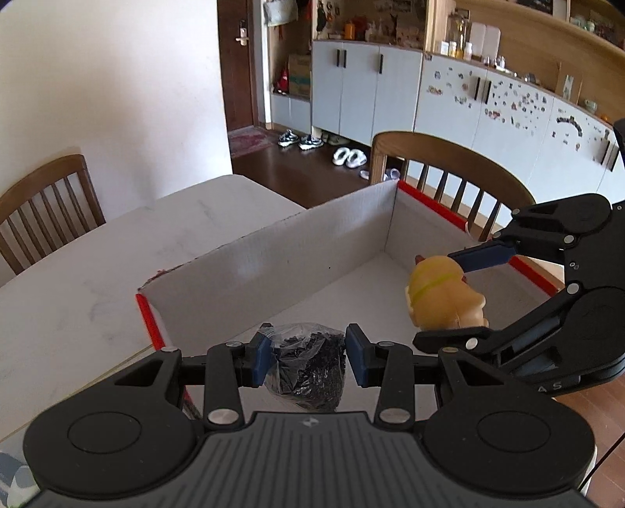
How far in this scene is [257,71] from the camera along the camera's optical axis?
246.6 cm

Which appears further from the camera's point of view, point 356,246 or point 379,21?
point 379,21

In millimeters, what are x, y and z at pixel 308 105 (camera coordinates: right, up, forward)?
(-13, 1345, 2307)

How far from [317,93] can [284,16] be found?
3.065ft

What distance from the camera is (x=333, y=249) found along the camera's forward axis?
30.3 centimetres

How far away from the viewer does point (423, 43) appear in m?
1.30

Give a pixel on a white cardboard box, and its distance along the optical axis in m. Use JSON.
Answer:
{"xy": [280, 250], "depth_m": 0.259}

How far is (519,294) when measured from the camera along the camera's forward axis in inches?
8.21

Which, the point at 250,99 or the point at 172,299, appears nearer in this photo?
the point at 172,299

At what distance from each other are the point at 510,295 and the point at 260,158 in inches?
93.78

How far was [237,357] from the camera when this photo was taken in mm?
99

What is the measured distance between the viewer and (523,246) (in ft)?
0.44

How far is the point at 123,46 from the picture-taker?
2.087ft

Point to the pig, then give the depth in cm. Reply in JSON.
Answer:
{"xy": [444, 292], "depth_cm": 14.0}

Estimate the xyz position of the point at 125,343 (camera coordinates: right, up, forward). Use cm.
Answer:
(-20.4, -9.2, 26.7)

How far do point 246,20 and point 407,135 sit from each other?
2623mm

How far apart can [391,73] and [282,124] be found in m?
1.40

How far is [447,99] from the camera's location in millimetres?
1397

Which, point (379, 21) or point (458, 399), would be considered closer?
point (458, 399)
